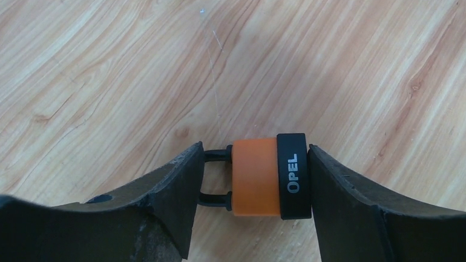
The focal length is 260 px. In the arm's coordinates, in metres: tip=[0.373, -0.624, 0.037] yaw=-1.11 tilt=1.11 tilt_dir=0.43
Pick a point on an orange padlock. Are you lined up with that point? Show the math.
Orange padlock: pixel (256, 180)
Where the gripper would land, going straight down: (255, 149)
Error right in the image ≈ 0.000 m
Error up in the image ≈ -0.017 m
Image right, in the arm's axes = (cos(yaw), sin(yaw)) = (cos(-1.11), sin(-1.11)) = (0.445, -0.896)
Image up, in the arm's axes = (-sin(yaw), cos(yaw)) = (0.896, 0.445)
Move = error right · image right + error up · image up = 0.000 · (0.445, -0.896) + (-0.017) · (0.896, 0.445) = (-0.015, -0.008) m
Goal = tip + move = (0.373, -0.624) + (-0.015, -0.008) = (0.358, -0.632) m
Distance to move = √((-0.015)² + (-0.008)²) = 0.017 m
Lined up (within 0.02 m)? 0.017 < 0.02, so yes
